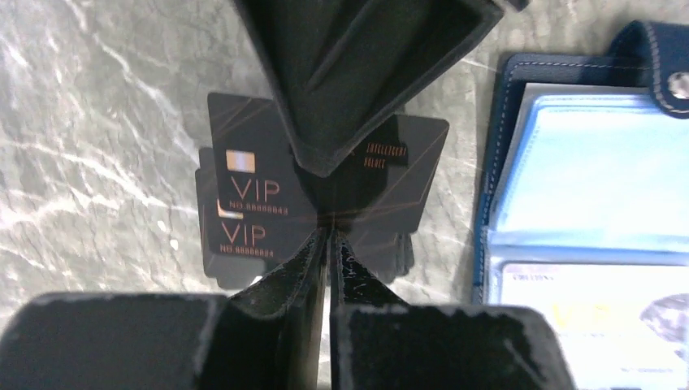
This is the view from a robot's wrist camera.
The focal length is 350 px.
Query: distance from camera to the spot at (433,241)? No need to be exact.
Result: 0.17 metres
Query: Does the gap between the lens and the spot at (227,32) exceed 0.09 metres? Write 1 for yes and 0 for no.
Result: 1
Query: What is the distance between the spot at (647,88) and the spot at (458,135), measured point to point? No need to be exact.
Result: 0.07 metres
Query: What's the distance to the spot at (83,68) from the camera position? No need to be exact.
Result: 0.15 metres
